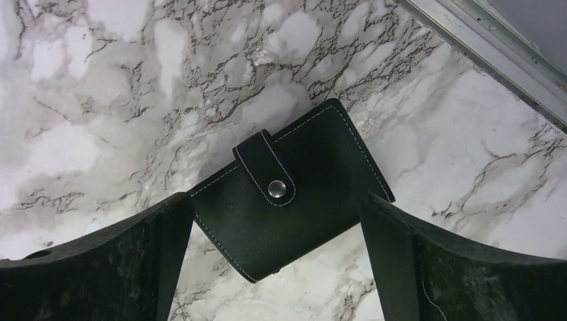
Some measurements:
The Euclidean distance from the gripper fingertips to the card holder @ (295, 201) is 1.8 cm.
